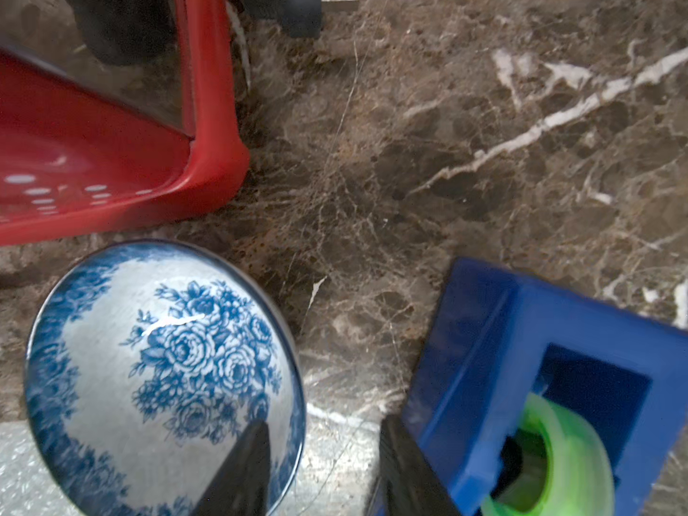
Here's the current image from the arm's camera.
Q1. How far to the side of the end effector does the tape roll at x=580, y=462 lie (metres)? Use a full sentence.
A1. For the fingers to line up with the tape roll at x=580, y=462, the hand should shift 0.070m to the right.

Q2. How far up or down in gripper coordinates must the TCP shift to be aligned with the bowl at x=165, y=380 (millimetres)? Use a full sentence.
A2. The TCP, moving up or down in the gripper's own frame to center on the bowl at x=165, y=380, needs to go 29mm down.

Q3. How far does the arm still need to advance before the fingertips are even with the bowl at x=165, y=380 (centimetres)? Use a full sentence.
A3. The gripper's remaining advance to be level with the bowl at x=165, y=380 is 4.6cm.

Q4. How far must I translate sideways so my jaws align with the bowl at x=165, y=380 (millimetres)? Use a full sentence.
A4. To be in line with the bowl at x=165, y=380, the fingertips should slide 75mm to the left.

